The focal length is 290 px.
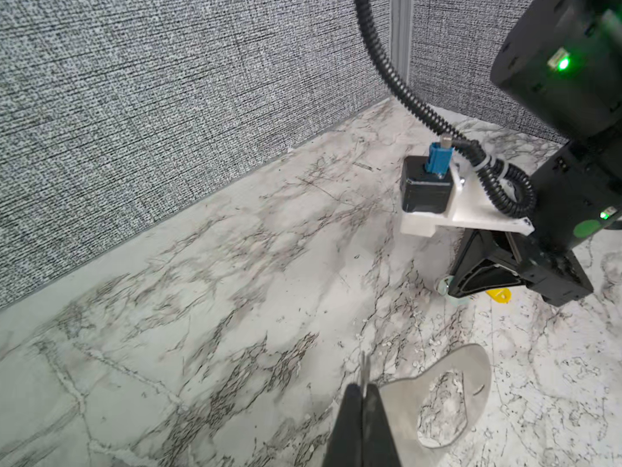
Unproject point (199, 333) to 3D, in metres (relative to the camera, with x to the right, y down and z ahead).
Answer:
(-0.122, 0.106, 0.351)

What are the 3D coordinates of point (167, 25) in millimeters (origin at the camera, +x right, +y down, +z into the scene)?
(-193, -269, 443)

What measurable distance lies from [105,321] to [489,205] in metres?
0.432

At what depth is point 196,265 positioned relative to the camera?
42.4 cm

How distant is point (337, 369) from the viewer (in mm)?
290

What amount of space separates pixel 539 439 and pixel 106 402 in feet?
1.317

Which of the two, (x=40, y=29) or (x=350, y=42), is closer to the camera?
(x=40, y=29)

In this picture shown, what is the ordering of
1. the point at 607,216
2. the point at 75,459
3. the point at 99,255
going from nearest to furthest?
1. the point at 607,216
2. the point at 75,459
3. the point at 99,255

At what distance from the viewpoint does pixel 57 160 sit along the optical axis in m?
0.436

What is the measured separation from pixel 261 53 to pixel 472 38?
1.464ft

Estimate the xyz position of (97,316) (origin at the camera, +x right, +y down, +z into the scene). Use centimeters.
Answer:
(-25.1, 9.3, 39.5)

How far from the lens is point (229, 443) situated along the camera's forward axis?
268mm

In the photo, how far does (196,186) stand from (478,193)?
48.8 centimetres

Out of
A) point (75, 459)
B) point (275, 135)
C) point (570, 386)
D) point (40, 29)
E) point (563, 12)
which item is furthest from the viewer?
point (275, 135)

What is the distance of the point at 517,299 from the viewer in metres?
0.299

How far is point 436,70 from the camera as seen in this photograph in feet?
2.219

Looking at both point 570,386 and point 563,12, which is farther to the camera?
point 570,386

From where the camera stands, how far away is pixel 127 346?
0.357 metres

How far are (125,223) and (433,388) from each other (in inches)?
19.57

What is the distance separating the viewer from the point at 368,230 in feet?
1.357

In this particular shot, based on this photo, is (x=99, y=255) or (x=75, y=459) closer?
(x=75, y=459)

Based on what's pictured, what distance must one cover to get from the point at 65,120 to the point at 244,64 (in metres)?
0.259

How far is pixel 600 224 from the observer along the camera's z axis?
0.516 feet
